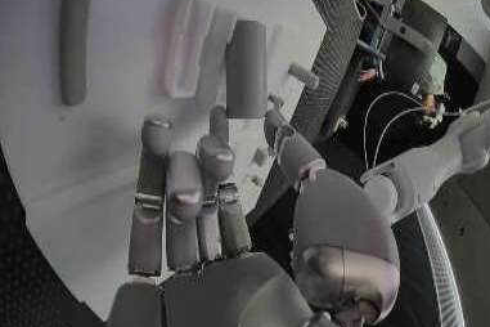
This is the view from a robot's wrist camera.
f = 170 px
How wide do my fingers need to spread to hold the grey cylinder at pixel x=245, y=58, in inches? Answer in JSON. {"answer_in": 1.2}
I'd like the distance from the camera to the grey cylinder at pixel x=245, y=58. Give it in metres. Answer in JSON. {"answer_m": 0.114}
